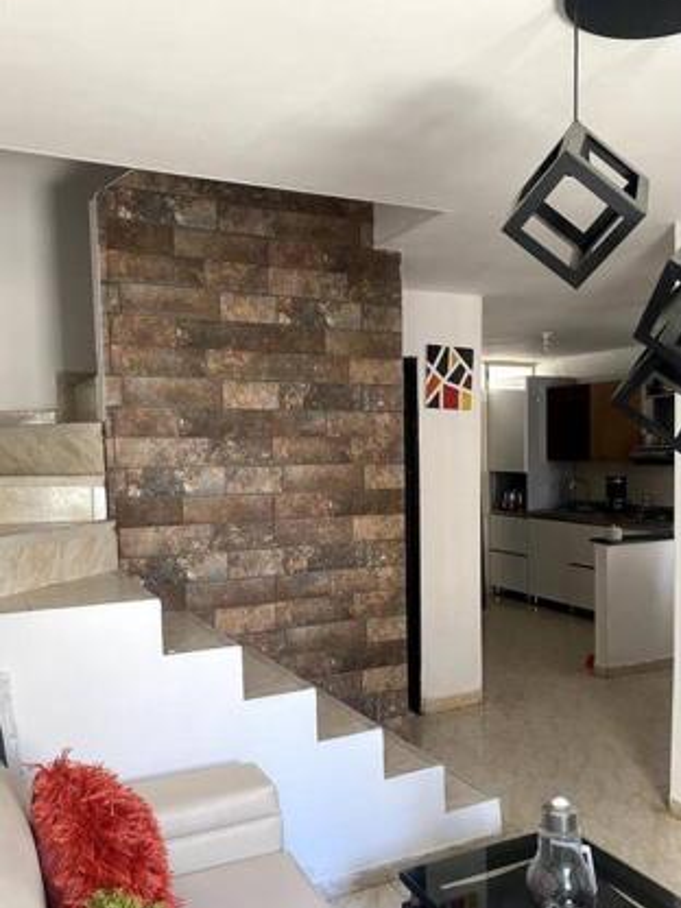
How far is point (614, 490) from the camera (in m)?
7.64
